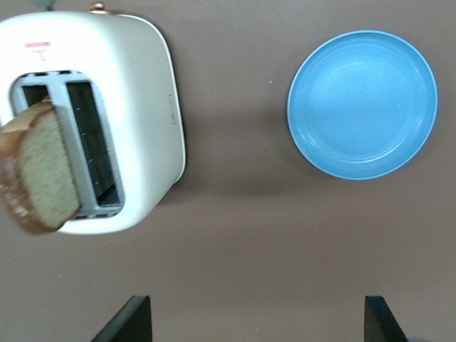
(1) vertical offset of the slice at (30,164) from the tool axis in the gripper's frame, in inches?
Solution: Up: 2.0 inches
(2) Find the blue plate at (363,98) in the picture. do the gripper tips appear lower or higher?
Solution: Lower
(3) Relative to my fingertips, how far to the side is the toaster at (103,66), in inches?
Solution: Left: 6.0 inches
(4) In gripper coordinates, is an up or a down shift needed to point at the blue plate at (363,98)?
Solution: Up
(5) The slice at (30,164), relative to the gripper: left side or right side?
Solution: Left
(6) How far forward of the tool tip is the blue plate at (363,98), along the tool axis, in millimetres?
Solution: Approximately 341 millimetres
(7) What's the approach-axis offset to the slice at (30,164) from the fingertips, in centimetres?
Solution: Approximately 14.1 centimetres
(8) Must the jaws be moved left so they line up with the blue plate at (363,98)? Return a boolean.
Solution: False
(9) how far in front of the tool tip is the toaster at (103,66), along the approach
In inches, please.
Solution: Approximately 6.9 inches
